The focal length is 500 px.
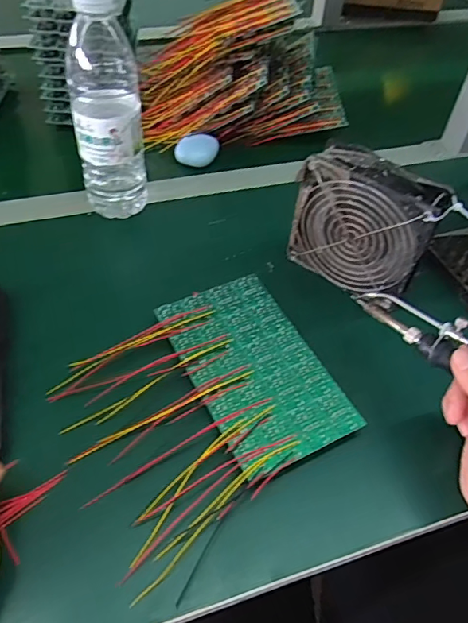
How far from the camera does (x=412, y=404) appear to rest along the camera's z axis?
1.304 feet

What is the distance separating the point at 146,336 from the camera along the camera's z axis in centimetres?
42.3

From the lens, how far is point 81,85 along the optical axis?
443 mm

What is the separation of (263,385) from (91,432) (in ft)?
0.449

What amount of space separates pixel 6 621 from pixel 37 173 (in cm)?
68.0

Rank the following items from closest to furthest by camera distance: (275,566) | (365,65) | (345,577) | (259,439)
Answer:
(275,566) < (259,439) < (345,577) < (365,65)

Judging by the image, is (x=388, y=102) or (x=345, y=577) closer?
(x=345, y=577)

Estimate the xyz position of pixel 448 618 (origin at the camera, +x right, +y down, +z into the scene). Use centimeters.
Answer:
(16.2, 23.2, 37.3)

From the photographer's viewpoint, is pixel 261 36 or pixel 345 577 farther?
pixel 261 36

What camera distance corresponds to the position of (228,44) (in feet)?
1.965

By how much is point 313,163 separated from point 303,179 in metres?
0.021

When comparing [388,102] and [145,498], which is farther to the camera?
[388,102]

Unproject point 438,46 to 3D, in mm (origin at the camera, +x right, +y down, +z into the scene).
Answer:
(415, -537, 1003)

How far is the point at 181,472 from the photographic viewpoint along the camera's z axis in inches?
13.84

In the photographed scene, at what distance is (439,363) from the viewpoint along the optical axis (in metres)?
0.355

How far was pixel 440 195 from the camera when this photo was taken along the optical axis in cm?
40.7

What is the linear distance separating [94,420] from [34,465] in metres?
0.051

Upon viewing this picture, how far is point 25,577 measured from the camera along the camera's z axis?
0.314m

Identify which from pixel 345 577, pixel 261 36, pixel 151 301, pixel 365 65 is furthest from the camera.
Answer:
pixel 365 65

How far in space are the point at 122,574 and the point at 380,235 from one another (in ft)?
1.065

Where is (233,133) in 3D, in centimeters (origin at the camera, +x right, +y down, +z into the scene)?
(-0.1, -23.2, 64.7)

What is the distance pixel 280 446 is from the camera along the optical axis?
1.196 ft

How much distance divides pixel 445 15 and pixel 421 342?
89.6 centimetres
